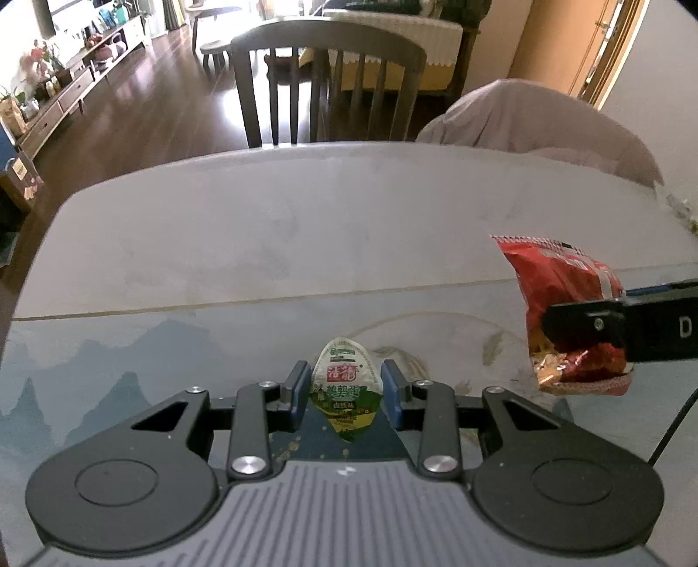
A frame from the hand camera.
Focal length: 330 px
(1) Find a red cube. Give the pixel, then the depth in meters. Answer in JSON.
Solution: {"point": null, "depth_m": null}
(2) Guess how far pixel (233, 85) is from the lens. (Unit: meters) A rough figure will do. Answer in JSON.
Solution: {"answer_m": 1.90}
(3) How far back from the lens is pixel (362, 186) (meters)? A rough figure will do. Answer in JSON.
Solution: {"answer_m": 0.32}
